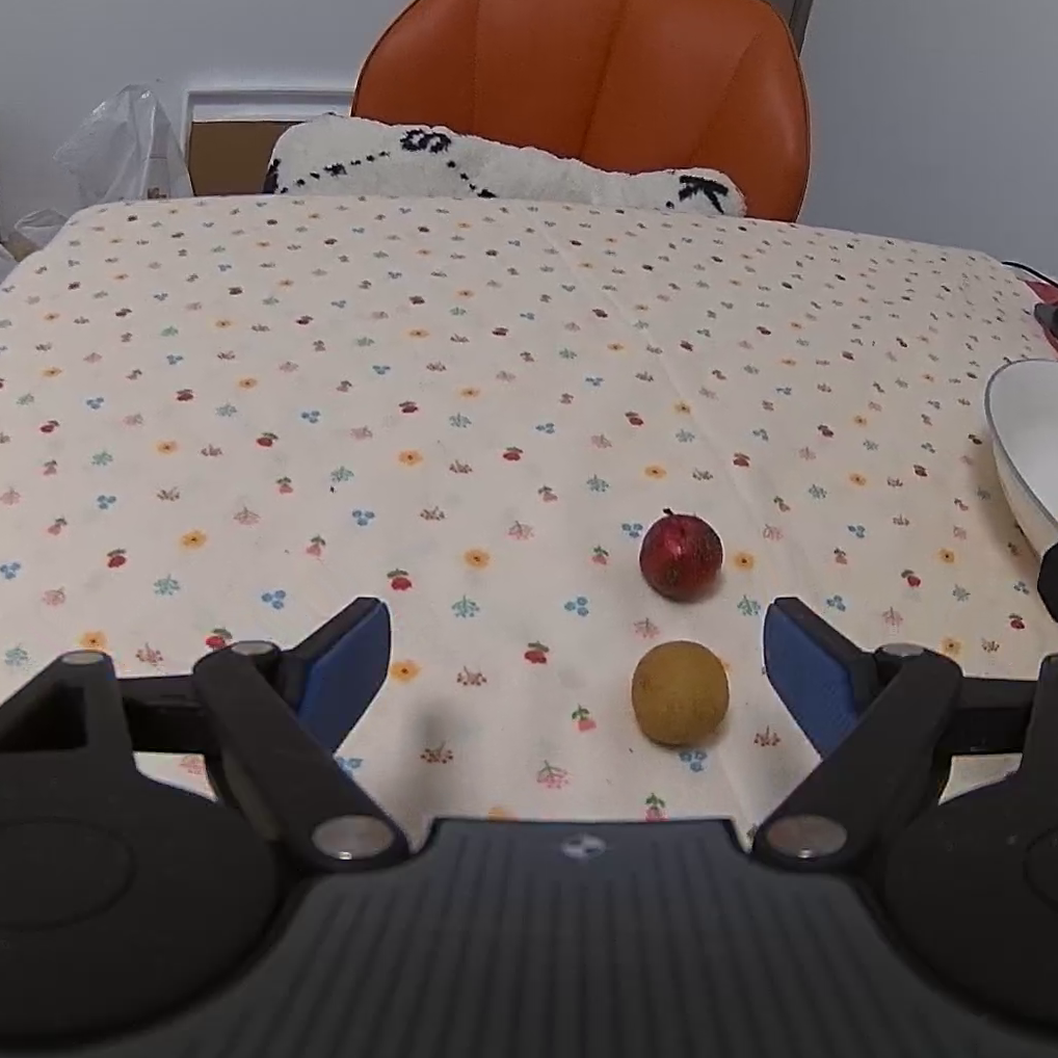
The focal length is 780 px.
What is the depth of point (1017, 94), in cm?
104.8
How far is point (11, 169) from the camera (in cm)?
130.8
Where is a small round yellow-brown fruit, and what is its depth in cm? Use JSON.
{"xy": [678, 687], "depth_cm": 18.3}
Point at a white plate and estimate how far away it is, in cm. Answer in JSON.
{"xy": [1053, 415], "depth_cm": 33.4}
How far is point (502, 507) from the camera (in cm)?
25.2
